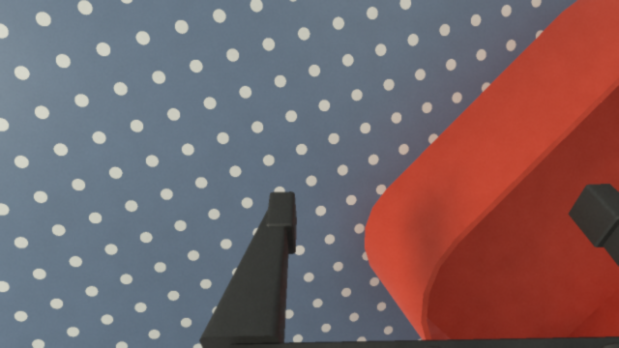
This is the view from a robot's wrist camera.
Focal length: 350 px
### Say the depth of the bin at (532, 228). Roughly is fine. Say it as you would aloud.
Twenty-one centimetres

### Length of the straight line joining the bin at (532, 228) and pixel (129, 342)? Roughly is fine. Say it as you would aloud.
Twenty-three centimetres

### From the camera, how far is pixel (207, 280)? Roughly is fine. Say it as you would aloud.
Eighteen centimetres

### How far from the camera would you say pixel (565, 158) is? Roughly is fine. Say it as you would aloud.
Twenty centimetres

### How much distance separates the camera from pixel (129, 342)? Roughly is fine. Say it as you would aloud.
Eighteen centimetres

### Can you estimate how far pixel (207, 280) is from pixel (434, 305)? Roughly is fine. Say it as you would aloud.
Thirteen centimetres

### Could you estimate how far pixel (434, 305) is from the camera? Roughly is fine. Say it as you would aloud.
Twenty-one centimetres

